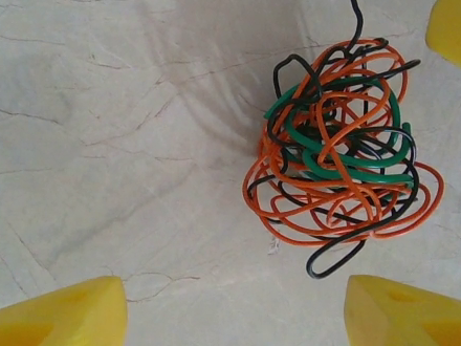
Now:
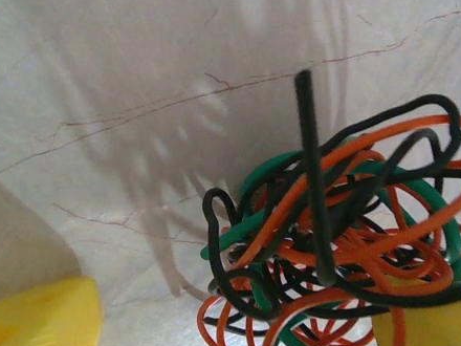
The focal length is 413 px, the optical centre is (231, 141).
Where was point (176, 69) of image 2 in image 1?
[293, 32]
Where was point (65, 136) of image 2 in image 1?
[245, 58]
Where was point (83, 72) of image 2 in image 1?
[254, 29]
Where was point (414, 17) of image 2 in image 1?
[417, 17]
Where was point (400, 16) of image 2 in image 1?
[408, 16]
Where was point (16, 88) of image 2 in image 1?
[229, 33]
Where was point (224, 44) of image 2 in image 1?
[314, 22]
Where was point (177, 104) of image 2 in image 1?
[293, 50]
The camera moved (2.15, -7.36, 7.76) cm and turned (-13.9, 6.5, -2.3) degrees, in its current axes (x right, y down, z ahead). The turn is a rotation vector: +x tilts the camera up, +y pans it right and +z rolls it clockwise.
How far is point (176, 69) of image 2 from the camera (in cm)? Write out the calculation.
In image 1: (293, 32)
Lens distortion: small
Corrected for the turn = (293, 32) rotated by (13.9, -6.5, 2.3) degrees = (256, -81)
Shift in y = -81 − 69 = -150 px
Pixels from centre = -81 − 141 = -222 px
Depth = (focal length × move down − pixels from centre × move ahead) ÷ shift = (413 × (-7.36) − (-222) × 7.76) ÷ (-150) = (-3039.68 − (-1722.72)) ÷ (-150) = -1316.96 ÷ (-150) = 8.8 cm
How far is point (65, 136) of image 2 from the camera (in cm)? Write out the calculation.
In image 1: (245, 58)
Lens distortion: small
Corrected for the turn = (245, 58) rotated by (13.9, -6.5, 2.3) degrees = (203, -55)
Shift in y = -55 − 136 = -191 px
Pixels from centre = -55 − 141 = -196 px
Depth = (focal length × move down − pixels from centre × move ahead) ÷ shift = (413 × (-7.36) − (-196) × 7.76) ÷ (-191) = (-3039.68 − (-1520.96)) ÷ (-191) = -1518.72 ÷ (-191) = 8.0 cm
